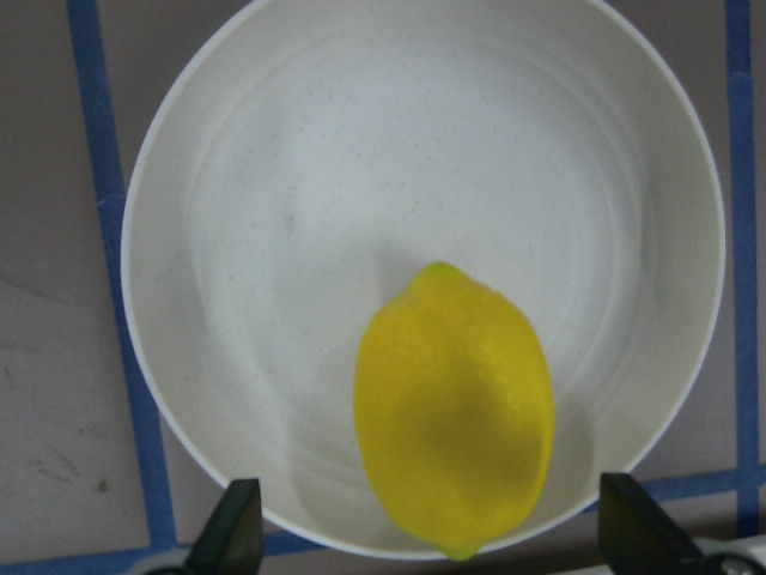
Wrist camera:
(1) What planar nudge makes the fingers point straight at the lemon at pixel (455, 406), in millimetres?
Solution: right by 8 mm, then up by 25 mm
